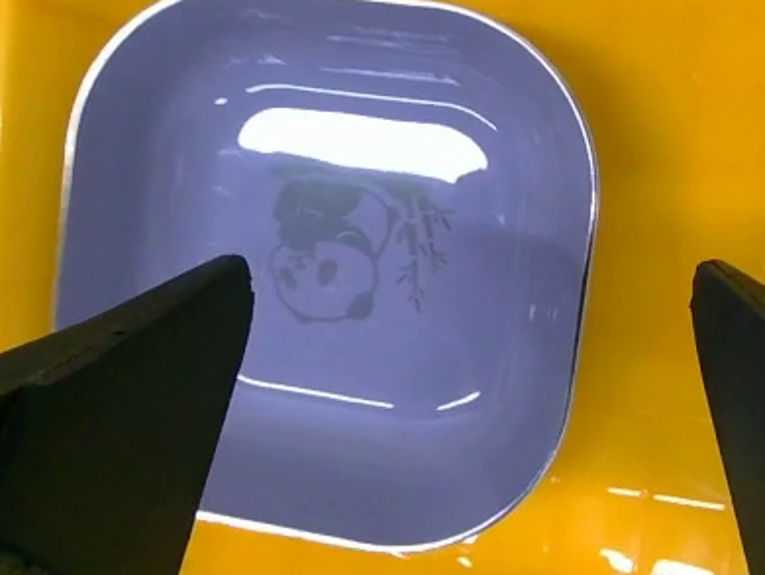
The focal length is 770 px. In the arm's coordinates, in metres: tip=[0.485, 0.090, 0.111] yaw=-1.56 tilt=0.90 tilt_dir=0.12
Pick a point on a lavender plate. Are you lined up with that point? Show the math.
Lavender plate: at (324, 203)
Spot straight below the gripper: (513, 247)
Error right in the image ~ -0.057 m
Error up in the image ~ 0.013 m
Image right, in the arm's axes = (cos(yaw), sin(yaw)) = (cos(-1.56), sin(-1.56)) = (0.011, -1.000)
Image up, in the arm's axes = (-sin(yaw), cos(yaw)) = (1.000, 0.011)
Move = error right * image right + error up * image up = -0.057 * (0.011, -1.000) + 0.013 * (1.000, 0.011) = (0.012, 0.057) m
Goal = tip + move = (0.485, 0.090) + (0.012, 0.057) = (0.497, 0.147) m
Distance to move = sqrt(0.012**2 + 0.057**2) = 0.058 m
Lined up (within 0.02 m)? 0.058 >= 0.02, so no
